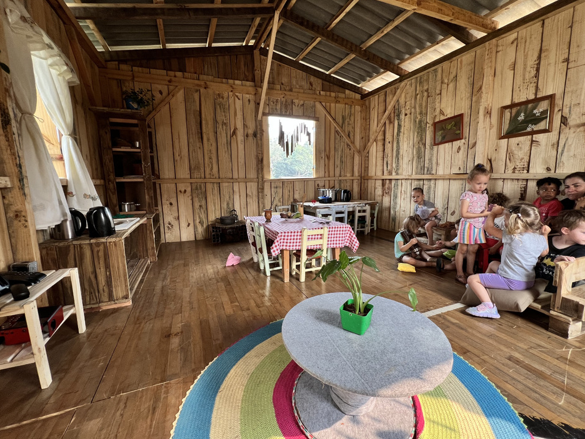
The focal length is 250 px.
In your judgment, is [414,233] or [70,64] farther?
[414,233]

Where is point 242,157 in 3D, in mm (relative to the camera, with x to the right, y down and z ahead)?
(-1088, -1363, 5510)

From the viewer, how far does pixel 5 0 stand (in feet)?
5.98

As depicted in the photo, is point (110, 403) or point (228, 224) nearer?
point (110, 403)

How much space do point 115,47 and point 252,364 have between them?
5.49m

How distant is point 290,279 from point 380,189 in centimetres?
393

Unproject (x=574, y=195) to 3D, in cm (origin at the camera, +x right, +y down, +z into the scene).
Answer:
(296, -25, 257)

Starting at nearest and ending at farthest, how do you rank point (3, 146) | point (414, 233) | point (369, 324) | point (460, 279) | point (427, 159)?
1. point (369, 324)
2. point (3, 146)
3. point (460, 279)
4. point (414, 233)
5. point (427, 159)

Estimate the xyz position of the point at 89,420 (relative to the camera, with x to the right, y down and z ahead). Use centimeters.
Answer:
(-103, 102, 132)

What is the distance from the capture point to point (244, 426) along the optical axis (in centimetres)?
126

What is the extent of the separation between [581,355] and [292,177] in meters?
5.18

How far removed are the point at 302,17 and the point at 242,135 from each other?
94.0 inches

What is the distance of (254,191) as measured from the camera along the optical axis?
571cm

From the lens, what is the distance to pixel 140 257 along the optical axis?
385cm

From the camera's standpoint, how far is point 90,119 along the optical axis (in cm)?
358

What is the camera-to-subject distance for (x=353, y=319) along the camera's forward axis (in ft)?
4.14

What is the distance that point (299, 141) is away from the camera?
6.04 meters

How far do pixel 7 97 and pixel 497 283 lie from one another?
4.06 m

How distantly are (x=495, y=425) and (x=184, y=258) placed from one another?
3.94 metres

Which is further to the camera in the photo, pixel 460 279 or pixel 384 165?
pixel 384 165

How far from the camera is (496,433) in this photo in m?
1.17

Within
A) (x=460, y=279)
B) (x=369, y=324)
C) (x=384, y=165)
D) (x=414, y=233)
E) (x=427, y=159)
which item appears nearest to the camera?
(x=369, y=324)

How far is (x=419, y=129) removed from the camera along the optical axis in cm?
491
